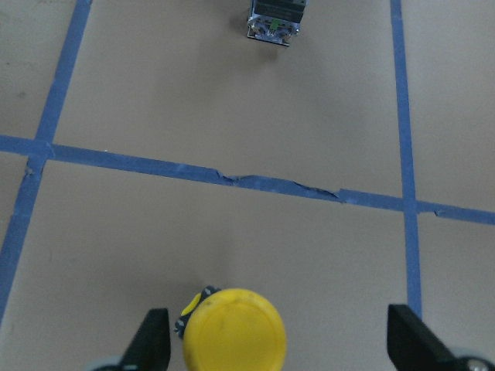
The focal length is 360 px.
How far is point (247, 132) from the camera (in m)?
0.24
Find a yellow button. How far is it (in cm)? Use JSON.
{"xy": [234, 330], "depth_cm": 15.8}
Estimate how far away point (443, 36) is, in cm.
29.8
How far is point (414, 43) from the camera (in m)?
0.29
